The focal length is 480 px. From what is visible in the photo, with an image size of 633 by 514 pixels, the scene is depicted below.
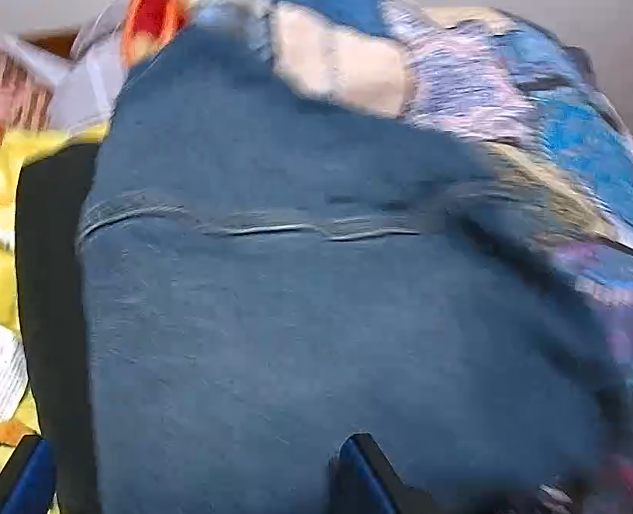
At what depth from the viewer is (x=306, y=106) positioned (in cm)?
24.4

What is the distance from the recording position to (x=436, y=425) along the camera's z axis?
141mm

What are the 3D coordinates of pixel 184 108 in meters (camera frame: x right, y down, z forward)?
(-0.060, -0.073, 0.214)

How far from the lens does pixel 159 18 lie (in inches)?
16.01

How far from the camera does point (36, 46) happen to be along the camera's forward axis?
636mm

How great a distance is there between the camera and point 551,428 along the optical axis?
0.160 meters

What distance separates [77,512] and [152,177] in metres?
0.132

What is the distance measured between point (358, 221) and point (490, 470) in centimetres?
10.8

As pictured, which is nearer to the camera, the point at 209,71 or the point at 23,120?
the point at 209,71

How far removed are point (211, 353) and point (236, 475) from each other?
0.122 feet

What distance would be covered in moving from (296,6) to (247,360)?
1.466 ft

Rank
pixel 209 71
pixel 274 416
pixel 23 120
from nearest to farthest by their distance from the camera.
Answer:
pixel 274 416, pixel 209 71, pixel 23 120

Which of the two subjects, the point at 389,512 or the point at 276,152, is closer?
the point at 389,512

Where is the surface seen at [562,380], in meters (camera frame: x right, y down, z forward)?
(0.105, 0.046, 0.175)

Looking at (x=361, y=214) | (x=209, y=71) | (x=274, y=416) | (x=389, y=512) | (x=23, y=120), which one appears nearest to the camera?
(x=389, y=512)

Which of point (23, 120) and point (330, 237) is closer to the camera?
point (330, 237)

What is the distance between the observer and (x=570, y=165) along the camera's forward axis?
474 mm

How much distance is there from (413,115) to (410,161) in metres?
0.292

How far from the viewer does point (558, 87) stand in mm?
516

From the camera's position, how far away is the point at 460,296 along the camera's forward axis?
0.589 ft

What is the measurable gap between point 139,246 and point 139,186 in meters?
0.031

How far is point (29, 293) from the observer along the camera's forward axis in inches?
7.08

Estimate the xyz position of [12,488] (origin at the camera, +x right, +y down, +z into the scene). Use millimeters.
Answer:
(-59, 45, 72)
